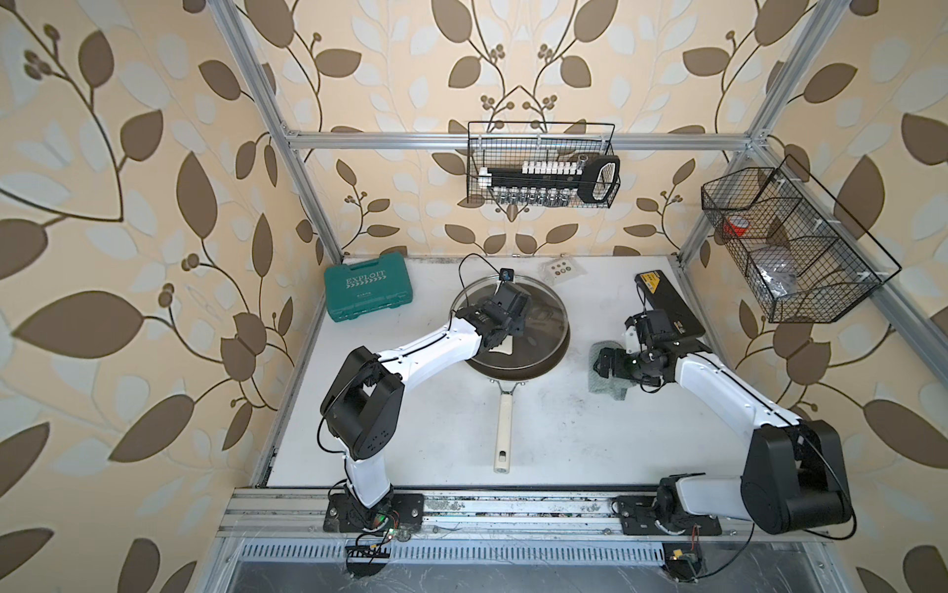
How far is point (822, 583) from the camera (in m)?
0.68
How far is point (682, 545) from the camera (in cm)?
72.3
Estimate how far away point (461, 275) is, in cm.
72.2
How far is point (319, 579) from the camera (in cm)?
68.8
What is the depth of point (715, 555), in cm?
70.5
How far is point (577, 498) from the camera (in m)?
0.78
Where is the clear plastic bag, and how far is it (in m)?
(779, 276), 0.739 m
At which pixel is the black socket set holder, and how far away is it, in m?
(595, 178), 0.851 m
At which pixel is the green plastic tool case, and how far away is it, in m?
(358, 287), 1.085 m
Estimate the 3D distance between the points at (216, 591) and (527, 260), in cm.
107.1
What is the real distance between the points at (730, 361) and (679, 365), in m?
0.57
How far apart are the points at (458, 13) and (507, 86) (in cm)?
17.6
